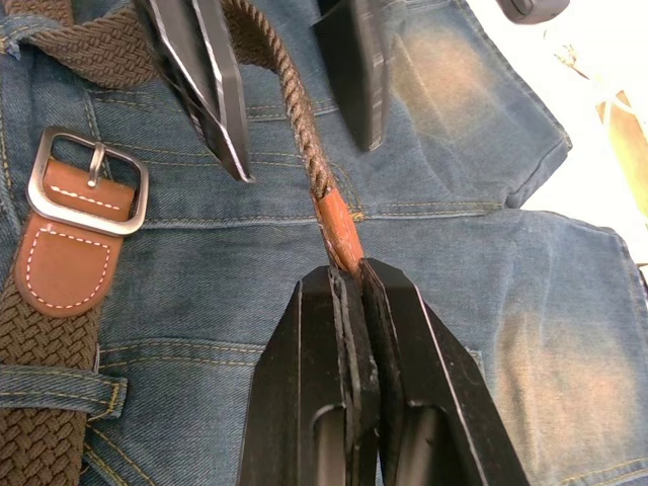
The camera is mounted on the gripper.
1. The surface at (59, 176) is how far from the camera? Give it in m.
In this image, the depth of the surface at (59, 176) is roughly 0.151 m.
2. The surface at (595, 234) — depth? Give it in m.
From where the picture was taken, the surface at (595, 234) is about 0.366 m away.
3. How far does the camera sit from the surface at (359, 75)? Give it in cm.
The surface at (359, 75) has a depth from the camera of 12.3 cm.
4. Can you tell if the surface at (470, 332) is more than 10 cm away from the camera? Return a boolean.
True
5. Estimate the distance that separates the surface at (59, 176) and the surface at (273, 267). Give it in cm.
Going straight from the surface at (59, 176) to the surface at (273, 267) covers 10.1 cm.
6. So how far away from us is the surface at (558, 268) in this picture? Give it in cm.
The range from the camera to the surface at (558, 268) is 31.8 cm.
